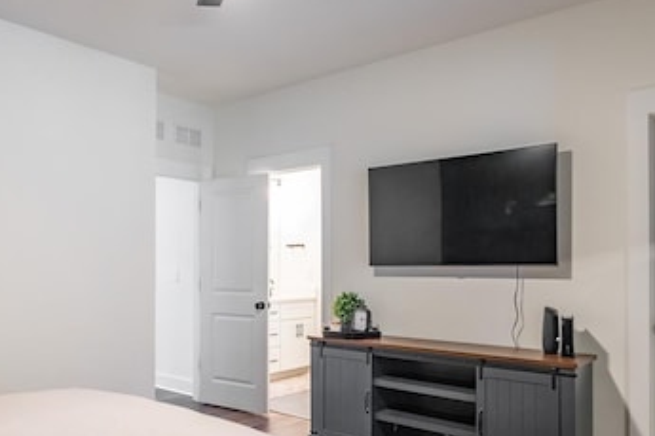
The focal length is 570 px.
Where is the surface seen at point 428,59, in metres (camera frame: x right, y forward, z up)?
(0.64, 4.04, 1.04)

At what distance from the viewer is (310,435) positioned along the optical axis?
3.88 meters

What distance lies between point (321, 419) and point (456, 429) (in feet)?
3.12

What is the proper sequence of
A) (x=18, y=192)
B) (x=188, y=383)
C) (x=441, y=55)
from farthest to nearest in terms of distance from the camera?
(x=188, y=383), (x=441, y=55), (x=18, y=192)

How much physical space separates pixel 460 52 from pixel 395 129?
2.04 feet

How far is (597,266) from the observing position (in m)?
3.37

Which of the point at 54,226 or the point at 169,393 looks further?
the point at 169,393

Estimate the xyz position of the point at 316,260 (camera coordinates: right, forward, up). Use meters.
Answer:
(-0.17, 6.89, -0.53)

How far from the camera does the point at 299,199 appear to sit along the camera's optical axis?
22.0ft

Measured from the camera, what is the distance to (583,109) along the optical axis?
11.5 ft

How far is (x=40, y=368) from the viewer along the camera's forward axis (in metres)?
3.19

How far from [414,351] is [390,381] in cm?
29

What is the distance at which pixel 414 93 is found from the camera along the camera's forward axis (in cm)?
408

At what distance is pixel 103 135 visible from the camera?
372cm

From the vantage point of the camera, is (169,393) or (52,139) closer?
(52,139)

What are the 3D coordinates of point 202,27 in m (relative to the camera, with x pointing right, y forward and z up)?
(-0.77, 3.47, 1.14)

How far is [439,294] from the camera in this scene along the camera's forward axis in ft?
12.7

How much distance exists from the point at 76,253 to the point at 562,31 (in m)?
3.19

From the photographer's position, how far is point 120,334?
3665mm

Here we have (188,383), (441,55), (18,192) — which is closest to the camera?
(18,192)

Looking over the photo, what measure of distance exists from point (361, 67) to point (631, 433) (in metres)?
2.86

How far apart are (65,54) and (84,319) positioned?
5.59 feet
